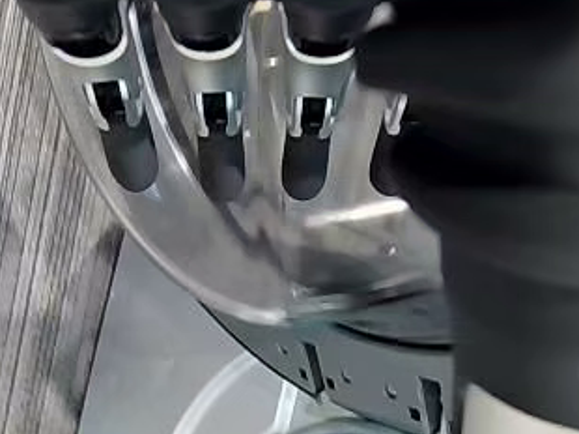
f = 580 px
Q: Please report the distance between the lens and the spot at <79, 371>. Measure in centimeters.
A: Around 65.5 cm.
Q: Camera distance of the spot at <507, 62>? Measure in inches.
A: The camera is 2.2 in from the spot at <507, 62>.
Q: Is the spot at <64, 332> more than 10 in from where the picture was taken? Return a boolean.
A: True
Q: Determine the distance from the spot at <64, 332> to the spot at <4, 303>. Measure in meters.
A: approx 0.072 m
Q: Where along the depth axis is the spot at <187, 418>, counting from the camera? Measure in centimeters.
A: 50.9 cm, roughly.
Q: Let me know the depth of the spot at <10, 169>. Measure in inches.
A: I'd say 23.2 in.
